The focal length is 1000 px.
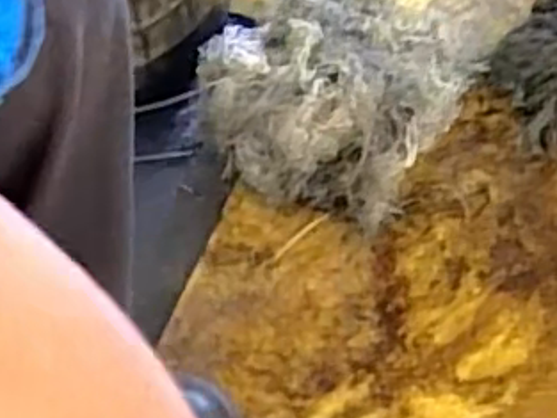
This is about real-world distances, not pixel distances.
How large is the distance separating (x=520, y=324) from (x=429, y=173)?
0.129m

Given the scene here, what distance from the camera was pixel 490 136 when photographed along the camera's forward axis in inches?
29.76

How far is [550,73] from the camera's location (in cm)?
72.8

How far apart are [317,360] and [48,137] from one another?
413mm

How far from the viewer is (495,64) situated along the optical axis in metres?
0.752

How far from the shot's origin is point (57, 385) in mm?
223

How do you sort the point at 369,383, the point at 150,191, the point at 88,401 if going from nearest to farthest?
the point at 88,401 → the point at 369,383 → the point at 150,191

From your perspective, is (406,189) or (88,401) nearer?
(88,401)

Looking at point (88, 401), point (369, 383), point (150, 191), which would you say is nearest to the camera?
point (88, 401)

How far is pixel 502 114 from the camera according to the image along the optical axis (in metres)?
0.762

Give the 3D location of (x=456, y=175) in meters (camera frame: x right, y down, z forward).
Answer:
(0.132, -0.025, 0.741)

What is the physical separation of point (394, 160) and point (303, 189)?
2.69 inches

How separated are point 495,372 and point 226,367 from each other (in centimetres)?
18.0

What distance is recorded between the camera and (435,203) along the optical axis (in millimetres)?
730

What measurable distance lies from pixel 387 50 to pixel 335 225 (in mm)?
131

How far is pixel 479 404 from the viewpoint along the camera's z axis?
0.663 m

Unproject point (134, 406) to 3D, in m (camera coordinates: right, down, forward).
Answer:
(-0.037, 0.050, 0.255)

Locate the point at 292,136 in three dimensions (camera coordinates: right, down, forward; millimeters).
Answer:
(10, -50, 682)

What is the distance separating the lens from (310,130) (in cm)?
68.6

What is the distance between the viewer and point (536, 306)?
0.693 meters

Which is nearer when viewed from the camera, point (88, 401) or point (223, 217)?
point (88, 401)

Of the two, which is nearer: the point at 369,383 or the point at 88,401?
the point at 88,401

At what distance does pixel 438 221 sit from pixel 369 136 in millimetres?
83
